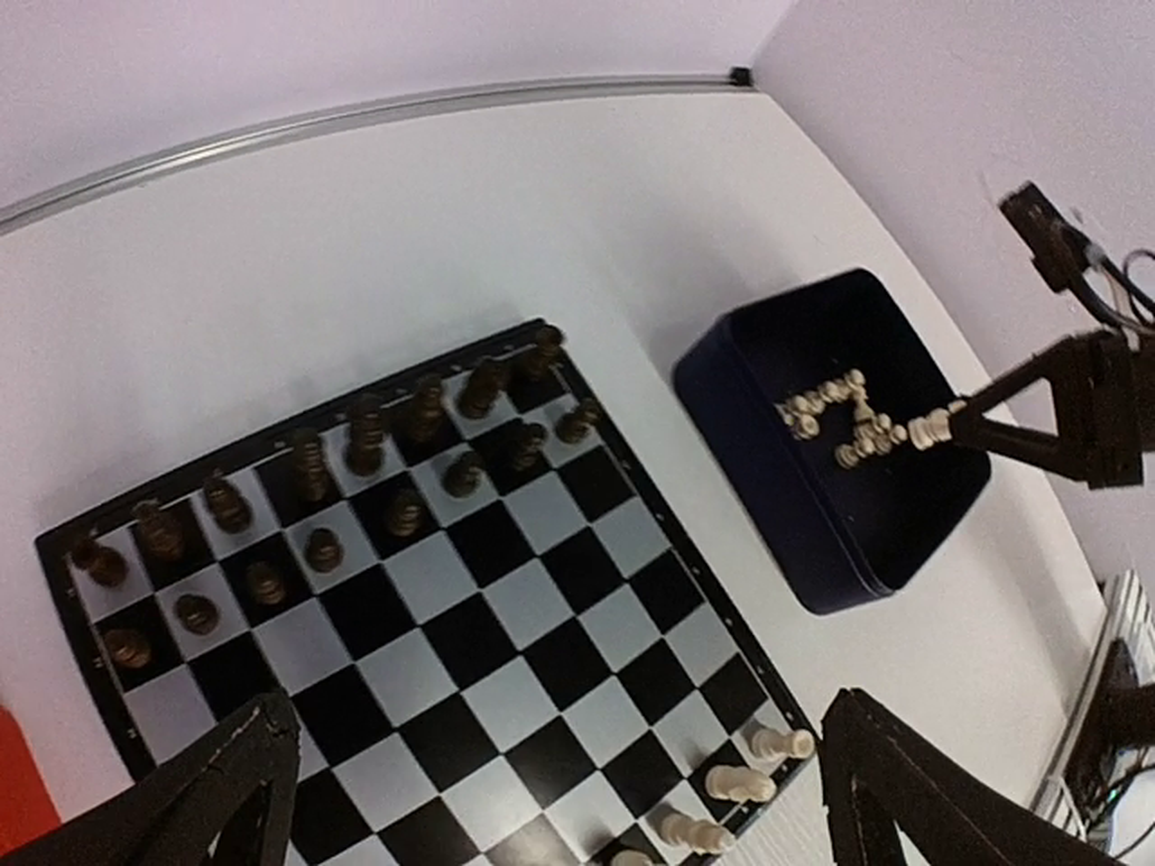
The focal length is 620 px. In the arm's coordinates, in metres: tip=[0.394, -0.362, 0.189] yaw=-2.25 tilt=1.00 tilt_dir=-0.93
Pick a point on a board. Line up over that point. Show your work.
Board: at (518, 681)
Going straight down, the gripper lands at: (415, 733)
Error right in the image ≈ 0.043 m
Error up in the image ≈ 0.025 m
Image right, in the arm's axes = (cos(yaw), sin(yaw)) = (cos(-2.25), sin(-2.25)) = (-0.628, -0.778)
Image up, in the arm's axes = (-sin(yaw), cos(yaw)) = (0.778, -0.628)
Move = error right · image right + error up · image up = 0.043 · (-0.628, -0.778) + 0.025 · (0.778, -0.628) = (-0.008, -0.049) m
New position = tip + move = (0.394, -0.362) + (-0.008, -0.049) = (0.386, -0.411) m
Distance to move = √((-0.008)² + (-0.049)²) = 0.050 m
Already lined up (within 0.02 m)? 0.050 ≥ 0.02, so no
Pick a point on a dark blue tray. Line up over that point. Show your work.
Dark blue tray: at (823, 325)
Going straight down, the gripper lands at: (415, 733)
Error right in the image ≈ 0.274 m
Error up in the image ≈ 0.283 m
Image right, in the arm's axes = (cos(yaw), sin(yaw)) = (cos(-2.25), sin(-2.25)) = (-0.628, -0.778)
Image up, in the arm's axes = (-sin(yaw), cos(yaw)) = (0.778, -0.628)
Move = error right · image right + error up · image up = 0.274 · (-0.628, -0.778) + 0.283 · (0.778, -0.628) = (0.048, -0.391) m
New position = tip + move = (0.394, -0.362) + (0.048, -0.391) = (0.442, -0.753) m
Distance to move = √(0.048² + (-0.391)²) = 0.394 m
Already lined up (within 0.02 m)? 0.394 ≥ 0.02, so no
